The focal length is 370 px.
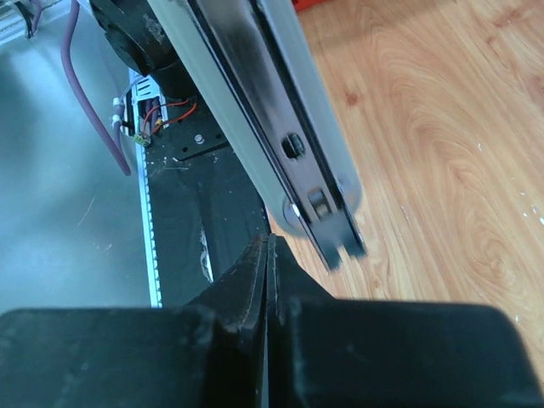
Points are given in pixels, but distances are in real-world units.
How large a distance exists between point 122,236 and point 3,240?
0.173m

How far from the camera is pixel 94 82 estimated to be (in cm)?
49.0

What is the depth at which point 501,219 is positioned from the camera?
0.294 m

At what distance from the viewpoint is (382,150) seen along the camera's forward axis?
343 mm

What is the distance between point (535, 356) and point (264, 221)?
23.2 centimetres

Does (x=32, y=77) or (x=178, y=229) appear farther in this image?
(x=32, y=77)

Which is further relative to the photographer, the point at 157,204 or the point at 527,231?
the point at 157,204

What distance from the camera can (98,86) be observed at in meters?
0.486

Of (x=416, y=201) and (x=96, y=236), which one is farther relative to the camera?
(x=96, y=236)

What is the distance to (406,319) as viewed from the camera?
34 millimetres

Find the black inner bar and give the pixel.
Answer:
[254, 77]

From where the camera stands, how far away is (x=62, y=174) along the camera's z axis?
0.445m

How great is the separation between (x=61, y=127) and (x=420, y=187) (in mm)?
448

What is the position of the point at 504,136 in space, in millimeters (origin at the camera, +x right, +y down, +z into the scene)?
(202, -59, 317)

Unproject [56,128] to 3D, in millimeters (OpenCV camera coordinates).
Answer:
(-288, -101, 480)

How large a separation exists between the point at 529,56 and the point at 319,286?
367 millimetres

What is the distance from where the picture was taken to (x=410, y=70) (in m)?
0.366

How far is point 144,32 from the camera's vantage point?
1.000 ft
